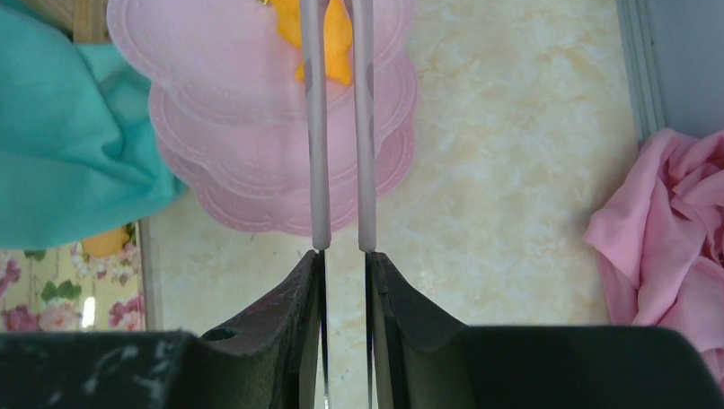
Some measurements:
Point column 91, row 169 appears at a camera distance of 326 mm.
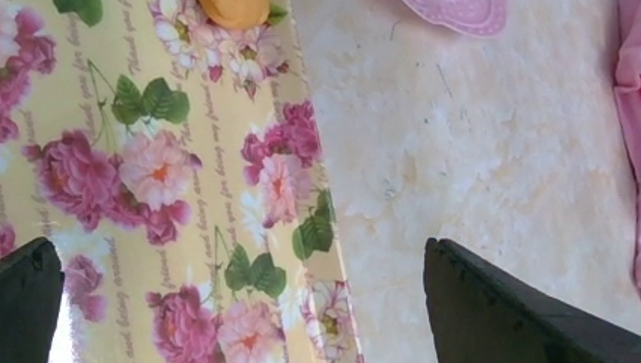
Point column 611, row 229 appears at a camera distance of 601 mm.
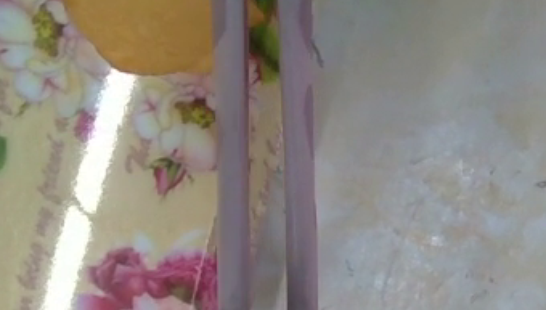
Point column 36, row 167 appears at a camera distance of 169 mm.
